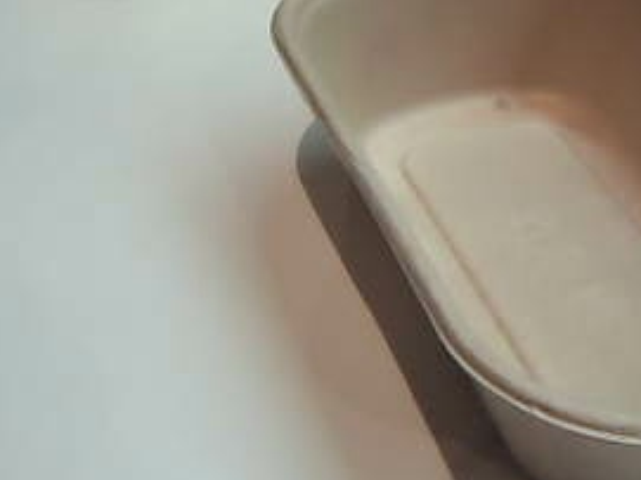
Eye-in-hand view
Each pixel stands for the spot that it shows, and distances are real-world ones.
Could you work out the distance between pixel column 57, row 173 and pixel column 306, row 377? Round it. Spell it out. eleven centimetres
Could you work out the distance between pixel column 150, row 237 and pixel column 386, row 102? Round it. Spell it out. eight centimetres
Could you work out the distance between pixel column 195, row 471 and pixel column 476, row 403? Round it. Spell it out. six centimetres
